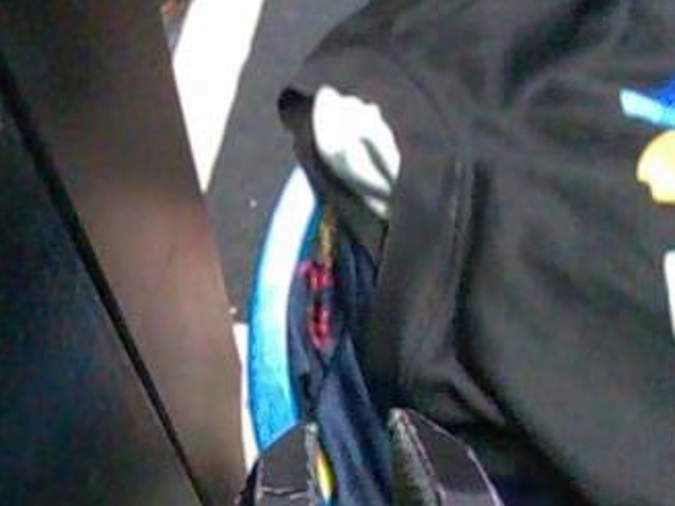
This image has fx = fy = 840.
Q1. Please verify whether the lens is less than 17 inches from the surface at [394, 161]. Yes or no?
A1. Yes.

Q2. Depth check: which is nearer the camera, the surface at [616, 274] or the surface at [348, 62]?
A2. The surface at [616, 274].

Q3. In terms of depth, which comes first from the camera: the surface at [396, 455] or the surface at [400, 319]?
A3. The surface at [396, 455].

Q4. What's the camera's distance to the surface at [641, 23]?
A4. 11.1 inches.

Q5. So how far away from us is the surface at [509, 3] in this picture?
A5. 11.2 inches.

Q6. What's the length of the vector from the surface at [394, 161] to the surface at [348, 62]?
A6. 2.5 inches.

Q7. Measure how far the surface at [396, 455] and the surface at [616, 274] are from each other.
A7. 4.6 inches.

